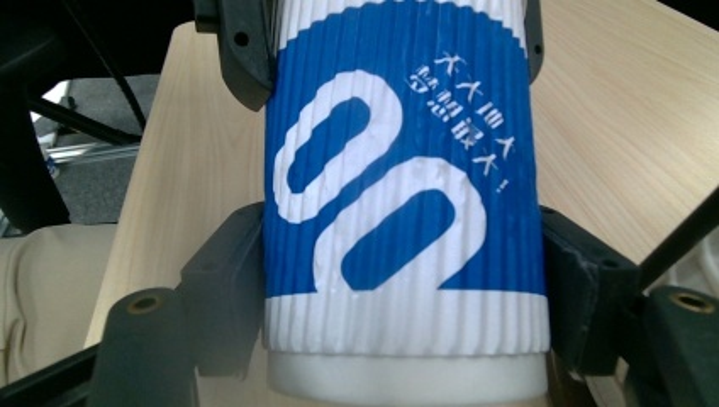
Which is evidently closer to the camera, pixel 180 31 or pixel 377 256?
pixel 377 256

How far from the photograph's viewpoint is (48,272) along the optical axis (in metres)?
0.275

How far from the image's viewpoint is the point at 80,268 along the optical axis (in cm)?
28.1

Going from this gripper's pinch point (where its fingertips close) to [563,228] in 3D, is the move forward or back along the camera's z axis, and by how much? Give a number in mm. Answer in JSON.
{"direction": "back", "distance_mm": 30}

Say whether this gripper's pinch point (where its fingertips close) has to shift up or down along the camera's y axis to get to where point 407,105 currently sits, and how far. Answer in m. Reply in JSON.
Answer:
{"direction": "up", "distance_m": 0.024}

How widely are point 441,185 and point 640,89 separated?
37.5 cm

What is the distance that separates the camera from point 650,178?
0.838ft

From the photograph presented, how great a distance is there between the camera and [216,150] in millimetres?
273

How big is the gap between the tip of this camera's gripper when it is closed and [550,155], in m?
0.212

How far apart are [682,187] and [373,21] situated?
0.285 meters

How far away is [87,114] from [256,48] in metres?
1.674

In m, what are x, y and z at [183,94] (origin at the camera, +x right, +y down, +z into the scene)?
(-0.154, -0.096, 0.323)

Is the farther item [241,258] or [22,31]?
[22,31]

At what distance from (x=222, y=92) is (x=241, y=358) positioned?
11.87 inches

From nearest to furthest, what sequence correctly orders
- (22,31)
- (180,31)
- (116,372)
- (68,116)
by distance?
1. (116,372)
2. (22,31)
3. (180,31)
4. (68,116)

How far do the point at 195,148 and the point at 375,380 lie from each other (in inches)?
10.10

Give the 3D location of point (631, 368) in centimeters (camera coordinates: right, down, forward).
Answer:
(4.9, 3.0, 6.6)

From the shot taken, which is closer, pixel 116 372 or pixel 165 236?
pixel 116 372

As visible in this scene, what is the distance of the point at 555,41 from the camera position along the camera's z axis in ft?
1.289

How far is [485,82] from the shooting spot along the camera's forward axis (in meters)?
0.069

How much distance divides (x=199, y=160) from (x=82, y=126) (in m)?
1.215

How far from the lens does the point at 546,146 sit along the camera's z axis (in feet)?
0.910

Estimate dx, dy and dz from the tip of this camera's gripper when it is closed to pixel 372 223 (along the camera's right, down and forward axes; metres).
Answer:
(-0.007, -0.003, -0.048)

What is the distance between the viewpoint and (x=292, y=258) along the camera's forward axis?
0.070m

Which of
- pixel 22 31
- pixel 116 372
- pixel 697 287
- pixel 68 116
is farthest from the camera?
pixel 68 116

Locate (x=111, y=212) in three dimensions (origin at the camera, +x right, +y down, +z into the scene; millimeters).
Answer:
(-722, 29, 1066)

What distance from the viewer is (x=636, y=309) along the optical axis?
2.68 inches
